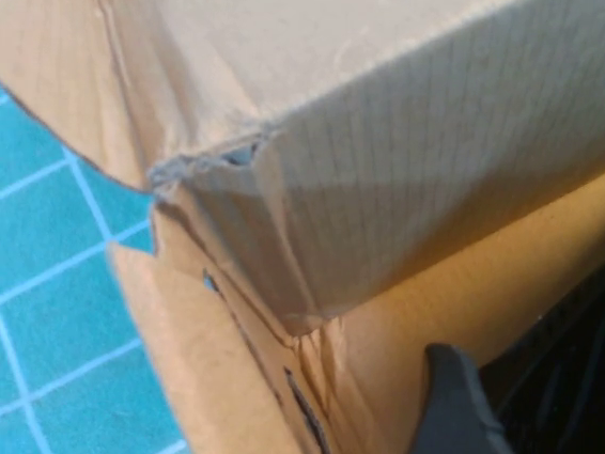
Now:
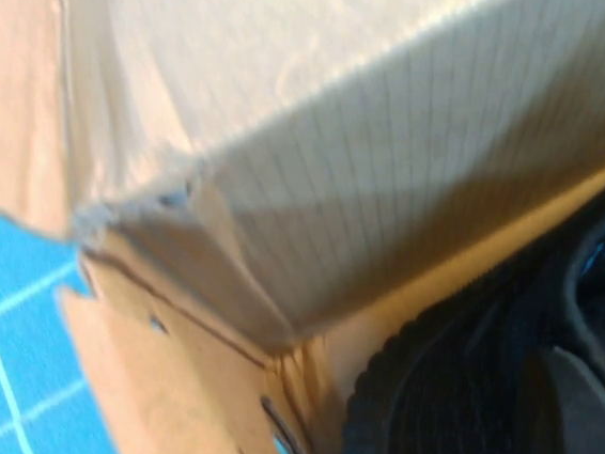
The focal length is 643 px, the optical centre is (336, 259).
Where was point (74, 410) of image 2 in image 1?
[81, 391]
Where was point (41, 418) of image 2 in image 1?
[49, 397]
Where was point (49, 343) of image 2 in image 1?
[59, 327]
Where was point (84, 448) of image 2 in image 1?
[91, 426]
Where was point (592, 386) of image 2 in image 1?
on the gripper
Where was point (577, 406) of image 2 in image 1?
on the gripper
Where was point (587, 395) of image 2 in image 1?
on the gripper
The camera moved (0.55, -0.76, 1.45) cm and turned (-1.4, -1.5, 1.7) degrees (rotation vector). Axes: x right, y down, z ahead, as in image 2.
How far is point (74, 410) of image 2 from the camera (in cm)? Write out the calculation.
Match in image 1: (81, 391)
Lens distortion: small
Without the rotation = (81, 391) rotated by (1.4, 1.5, -1.7) degrees = (105, 381)
Parallax in x = 105 - 74 = 31 px
Pixels from centre = 105 - 336 = -231 px
Depth = (focal length * move right - pixels from centre * move ahead) / parallax = (643 * 0.55 - (-231) * 1.45) / 31 = (353.65 - (-334.95)) / 31 = 688.6 / 31 = 22.2 cm
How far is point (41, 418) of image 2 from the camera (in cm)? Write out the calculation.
Match in image 1: (49, 397)
Lens distortion: small
Without the rotation = (49, 397) rotated by (1.4, 1.5, -1.7) degrees = (74, 387)
Parallax in x = 74 - 41 = 33 px
Pixels from centre = 74 - 336 = -262 px
Depth = (focal length * move right - pixels from centre * move ahead) / parallax = (643 * 0.55 - (-262) * 1.45) / 33 = (353.65 - (-379.9)) / 33 = 733.55 / 33 = 22.2 cm
